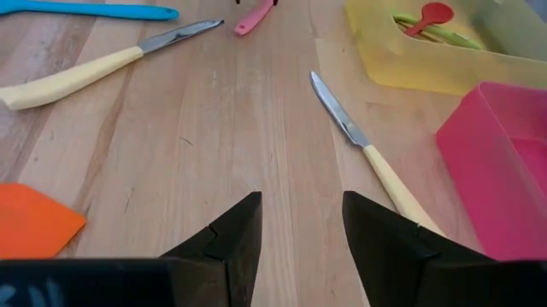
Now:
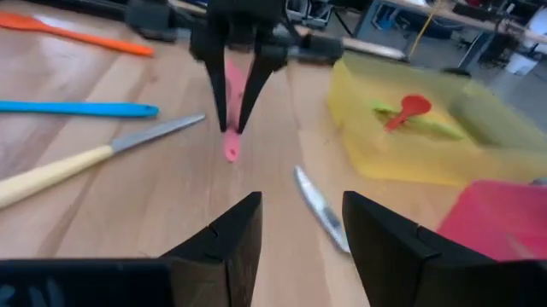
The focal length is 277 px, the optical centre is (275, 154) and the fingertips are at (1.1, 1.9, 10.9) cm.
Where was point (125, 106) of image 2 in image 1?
[146, 8]
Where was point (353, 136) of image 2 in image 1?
[368, 43]
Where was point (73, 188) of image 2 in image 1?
[114, 85]
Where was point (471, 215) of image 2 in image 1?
[472, 119]
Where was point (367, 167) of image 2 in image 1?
[381, 75]
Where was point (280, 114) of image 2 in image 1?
[298, 22]
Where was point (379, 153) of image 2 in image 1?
[394, 59]
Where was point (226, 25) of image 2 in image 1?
out of view
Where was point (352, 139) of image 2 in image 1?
[367, 47]
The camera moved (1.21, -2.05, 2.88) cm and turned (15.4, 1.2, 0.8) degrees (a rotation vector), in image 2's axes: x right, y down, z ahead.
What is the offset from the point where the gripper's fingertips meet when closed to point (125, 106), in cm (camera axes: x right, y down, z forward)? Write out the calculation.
Same point in image 1: (146, 8)
Lens distortion: small
With the camera's turn undone = (146, 8) rotated by (-15.4, -1.2, -0.8) degrees = (150, 94)
Disparity in x = 150 - 125 = 25 px
Pixels from centre = 150 - 275 = -125 px
Depth = (focal length * move right - pixels from centre * move ahead) / disparity = (277 * 1.21 - (-125) * 2.88) / 25 = (335.17 - (-360)) / 25 = 695.17 / 25 = 27.8 cm
Right of the camera ~ -15.3 cm
Down from the camera ~ -4.9 cm
Offset = (right, down, depth) - fingertips = (-15.3, -4.9, 27.8) - (1.1, 1.9, 10.9) = (-16.4, -6.8, 16.9) cm
Between the fingers? no
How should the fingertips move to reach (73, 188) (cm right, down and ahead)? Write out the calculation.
Same point in image 1: (114, 85)
Lens distortion: small
With the camera's turn undone = (114, 85) rotated by (-15.4, -1.2, -0.8) degrees = (110, 163)
Disparity in x = 110 - 73 = 37 px
Pixels from centre = 110 - 275 = -165 px
Depth = (focal length * move right - pixels from centre * move ahead) / disparity = (277 * 1.21 - (-165) * 2.88) / 37 = (335.17 - (-475.2)) / 37 = 810.37 / 37 = 21.9 cm
Right of the camera ~ -16.3 cm
Down from the camera ~ 2.7 cm
Offset = (right, down, depth) - fingertips = (-16.3, 2.7, 21.9) - (1.1, 1.9, 10.9) = (-17.4, 0.8, 11.0) cm
Between the fingers? no
